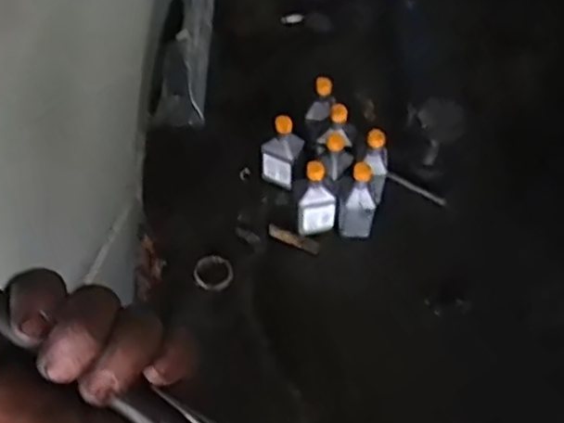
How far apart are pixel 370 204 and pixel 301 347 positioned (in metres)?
0.391

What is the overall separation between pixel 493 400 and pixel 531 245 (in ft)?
1.408

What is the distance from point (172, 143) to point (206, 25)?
30.1 centimetres

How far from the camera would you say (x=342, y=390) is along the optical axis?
5.108ft

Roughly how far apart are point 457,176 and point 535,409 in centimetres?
63.5

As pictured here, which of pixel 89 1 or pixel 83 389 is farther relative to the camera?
pixel 89 1

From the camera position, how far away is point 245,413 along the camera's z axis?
4.918 feet

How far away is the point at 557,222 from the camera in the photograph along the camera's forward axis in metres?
1.757

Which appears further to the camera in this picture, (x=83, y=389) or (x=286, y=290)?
(x=286, y=290)

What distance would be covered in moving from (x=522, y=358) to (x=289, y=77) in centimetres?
103.3

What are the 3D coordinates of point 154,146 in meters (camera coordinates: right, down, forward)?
(-0.322, -0.165, 1.677)

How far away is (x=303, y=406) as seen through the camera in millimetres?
1543

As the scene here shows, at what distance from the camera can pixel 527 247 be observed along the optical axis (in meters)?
1.763

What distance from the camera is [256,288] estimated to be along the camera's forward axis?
5.516 ft

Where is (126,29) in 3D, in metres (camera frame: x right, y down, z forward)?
(-0.152, -0.178, 0.655)

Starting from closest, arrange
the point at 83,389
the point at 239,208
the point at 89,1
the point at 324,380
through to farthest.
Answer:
the point at 83,389 < the point at 89,1 < the point at 324,380 < the point at 239,208

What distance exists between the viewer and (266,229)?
5.787 feet

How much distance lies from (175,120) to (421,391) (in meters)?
1.073

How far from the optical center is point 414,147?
1846mm

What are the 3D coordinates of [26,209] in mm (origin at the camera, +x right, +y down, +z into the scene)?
(-228, -2, 585)

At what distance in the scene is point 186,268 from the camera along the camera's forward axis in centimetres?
165.3

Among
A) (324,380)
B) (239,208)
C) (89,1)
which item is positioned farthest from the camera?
(239,208)

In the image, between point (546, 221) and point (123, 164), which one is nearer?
point (123, 164)
